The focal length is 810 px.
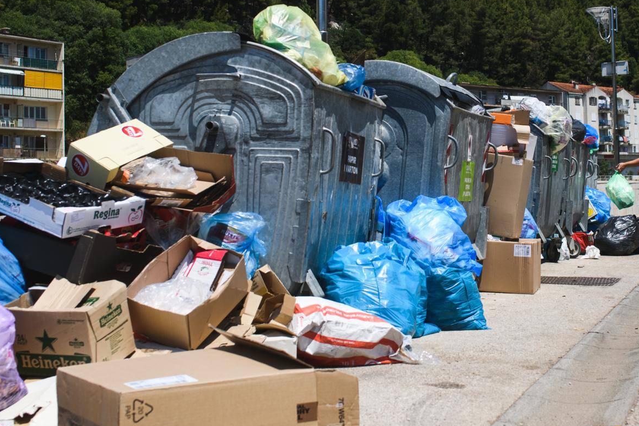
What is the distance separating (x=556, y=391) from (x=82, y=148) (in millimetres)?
3086

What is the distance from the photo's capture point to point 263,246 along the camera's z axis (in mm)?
5163

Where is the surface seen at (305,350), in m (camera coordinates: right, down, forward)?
(-0.07, 0.71, 4.19)

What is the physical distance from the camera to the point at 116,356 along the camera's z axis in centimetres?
383

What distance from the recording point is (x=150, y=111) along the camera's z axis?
5.75 m

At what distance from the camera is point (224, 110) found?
214 inches

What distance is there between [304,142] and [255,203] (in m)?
0.51

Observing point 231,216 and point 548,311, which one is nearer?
point 231,216

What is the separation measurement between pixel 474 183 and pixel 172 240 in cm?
357

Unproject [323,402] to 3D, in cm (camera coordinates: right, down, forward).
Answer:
(2, 68, 295)

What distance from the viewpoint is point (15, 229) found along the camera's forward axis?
450 cm

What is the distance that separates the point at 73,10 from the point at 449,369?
68.4m

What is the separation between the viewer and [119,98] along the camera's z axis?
5.84m

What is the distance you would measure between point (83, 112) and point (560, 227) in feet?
210

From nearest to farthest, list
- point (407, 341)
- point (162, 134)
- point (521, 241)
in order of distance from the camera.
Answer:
point (407, 341) → point (162, 134) → point (521, 241)

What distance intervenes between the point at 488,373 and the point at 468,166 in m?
3.46

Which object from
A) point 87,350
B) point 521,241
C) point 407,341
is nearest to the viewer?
point 87,350

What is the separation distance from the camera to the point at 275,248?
527 cm

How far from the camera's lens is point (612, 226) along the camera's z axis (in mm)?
10913

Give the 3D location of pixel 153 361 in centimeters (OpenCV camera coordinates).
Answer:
(-63, 56, 310)

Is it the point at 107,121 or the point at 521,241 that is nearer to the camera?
the point at 107,121

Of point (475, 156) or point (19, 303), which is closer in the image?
point (19, 303)

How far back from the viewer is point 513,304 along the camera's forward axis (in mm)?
6752
